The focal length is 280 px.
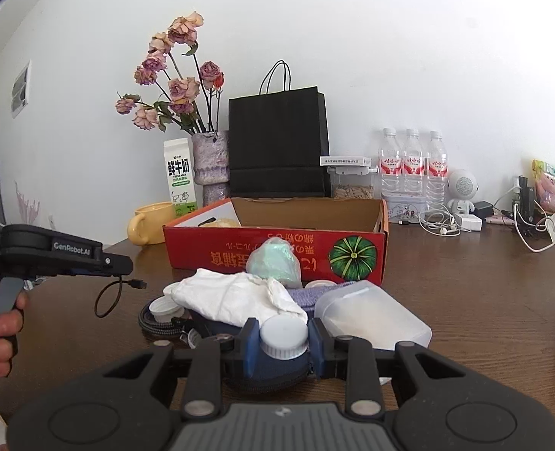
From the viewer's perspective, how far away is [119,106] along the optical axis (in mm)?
707

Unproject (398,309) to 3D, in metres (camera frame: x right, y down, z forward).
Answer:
(0.097, 0.065, 0.204)

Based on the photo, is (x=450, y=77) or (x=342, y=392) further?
(x=450, y=77)

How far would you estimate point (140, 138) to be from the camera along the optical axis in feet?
3.108

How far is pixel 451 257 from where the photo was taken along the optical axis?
0.402 m

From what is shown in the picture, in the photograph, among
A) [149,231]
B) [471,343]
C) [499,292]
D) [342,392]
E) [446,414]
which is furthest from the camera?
[149,231]

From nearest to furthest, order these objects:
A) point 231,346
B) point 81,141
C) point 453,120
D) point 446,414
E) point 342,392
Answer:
point 446,414
point 231,346
point 342,392
point 453,120
point 81,141

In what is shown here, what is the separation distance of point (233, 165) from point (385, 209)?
0.447 metres

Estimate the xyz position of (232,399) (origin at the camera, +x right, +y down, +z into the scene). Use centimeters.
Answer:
(-3.4, 12.6, 17.8)

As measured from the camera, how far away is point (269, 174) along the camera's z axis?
2.341 ft

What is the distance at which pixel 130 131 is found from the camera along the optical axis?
958 mm

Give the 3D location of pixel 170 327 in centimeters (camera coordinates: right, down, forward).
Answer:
(-10.5, 9.7, 25.1)

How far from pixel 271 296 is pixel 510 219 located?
72.1 cm

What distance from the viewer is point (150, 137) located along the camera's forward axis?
36.71 inches

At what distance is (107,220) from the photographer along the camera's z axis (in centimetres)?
111.8

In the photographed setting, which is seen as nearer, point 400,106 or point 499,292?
point 499,292

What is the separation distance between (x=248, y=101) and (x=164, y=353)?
71.6 centimetres

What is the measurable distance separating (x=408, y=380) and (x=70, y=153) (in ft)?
5.150

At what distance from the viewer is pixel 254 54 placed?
0.744 meters

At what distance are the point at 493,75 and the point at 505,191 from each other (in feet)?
1.101

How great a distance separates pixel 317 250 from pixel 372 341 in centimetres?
17.2

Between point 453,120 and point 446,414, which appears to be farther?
point 453,120

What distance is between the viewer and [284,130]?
2.207 ft
